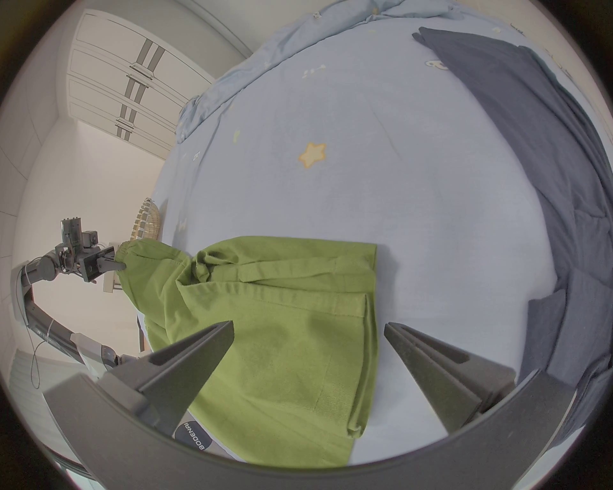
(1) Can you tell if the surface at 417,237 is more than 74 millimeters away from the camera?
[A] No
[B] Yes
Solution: [B]
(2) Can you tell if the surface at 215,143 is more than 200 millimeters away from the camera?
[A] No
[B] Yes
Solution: [B]
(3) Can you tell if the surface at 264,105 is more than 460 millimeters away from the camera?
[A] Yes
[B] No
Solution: [B]
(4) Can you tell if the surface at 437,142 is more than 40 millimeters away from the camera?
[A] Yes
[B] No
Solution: [A]
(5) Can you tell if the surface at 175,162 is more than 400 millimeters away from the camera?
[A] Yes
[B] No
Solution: [A]
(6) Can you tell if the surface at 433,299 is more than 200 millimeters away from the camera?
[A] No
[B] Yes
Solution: [A]
